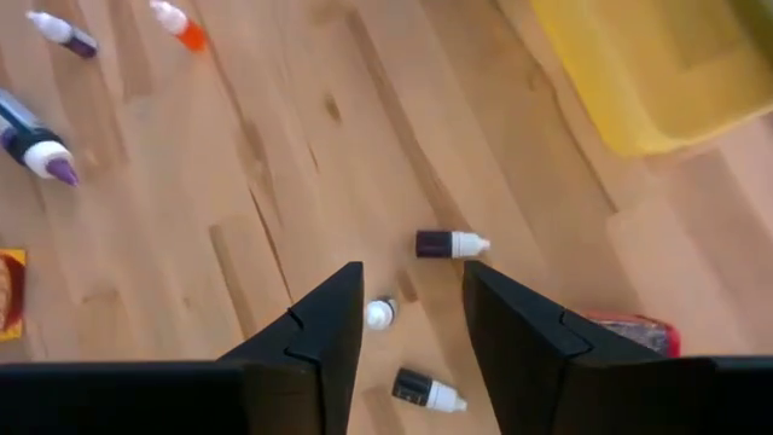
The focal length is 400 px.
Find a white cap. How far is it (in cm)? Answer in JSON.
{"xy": [468, 243], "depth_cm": 25.8}
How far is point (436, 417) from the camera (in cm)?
26.5
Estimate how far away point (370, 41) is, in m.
0.30
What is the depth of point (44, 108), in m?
0.34
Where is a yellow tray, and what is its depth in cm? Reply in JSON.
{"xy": [669, 68], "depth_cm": 26.4}
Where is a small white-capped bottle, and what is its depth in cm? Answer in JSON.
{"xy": [382, 307], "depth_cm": 24.5}
